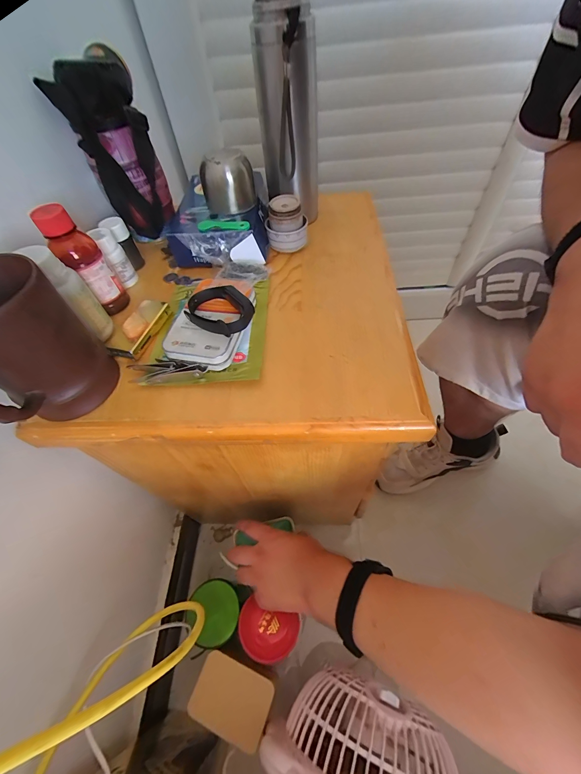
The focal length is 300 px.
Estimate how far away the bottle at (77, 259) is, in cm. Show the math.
Edge pixels: (37, 207), (127, 305)
True size: about 13.7 cm
Apparent size = sqrt((127 - 37)^2 + (305 - 207)^2) = 133 px
Depth = focal length * true size / apparent size = 300 * 13.7 / 133 = 30.9 cm
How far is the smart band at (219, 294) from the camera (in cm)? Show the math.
Edge pixels: (184, 311), (254, 311)
True size: about 6.8 cm
Apparent size = 254 - 184 = 70 px
Depth = focal length * true size / apparent size = 300 * 6.8 / 70 = 29.1 cm
